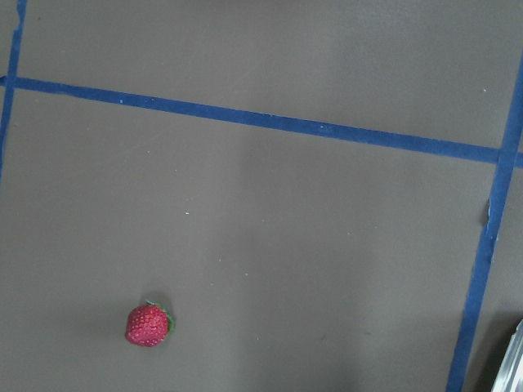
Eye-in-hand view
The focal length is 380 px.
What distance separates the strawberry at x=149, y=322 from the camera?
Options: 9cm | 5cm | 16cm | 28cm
28cm
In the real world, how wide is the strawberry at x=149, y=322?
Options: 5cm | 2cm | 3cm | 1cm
3cm
